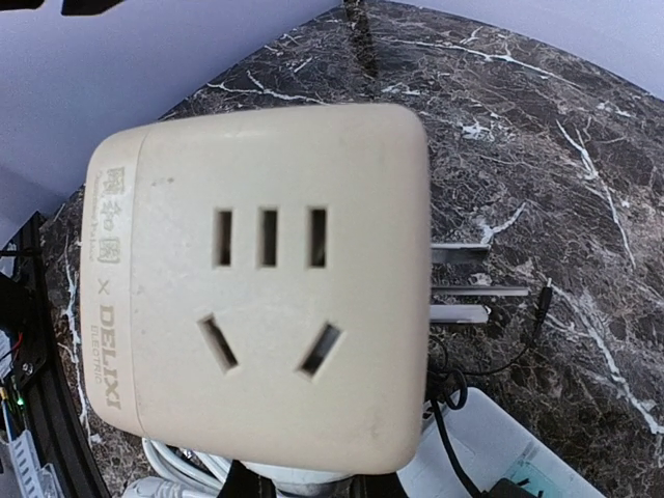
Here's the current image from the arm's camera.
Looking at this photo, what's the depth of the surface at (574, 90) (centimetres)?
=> Looks like 30.9 centimetres.
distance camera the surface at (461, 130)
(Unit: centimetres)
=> Roughly 31.3 centimetres from the viewpoint.
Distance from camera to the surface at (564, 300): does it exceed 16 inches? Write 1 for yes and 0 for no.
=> 0
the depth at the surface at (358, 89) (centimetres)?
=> The depth is 38.5 centimetres.
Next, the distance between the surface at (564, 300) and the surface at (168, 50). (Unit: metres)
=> Straight line: 0.606 metres.
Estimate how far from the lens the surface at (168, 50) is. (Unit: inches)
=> About 18.6 inches from the camera.
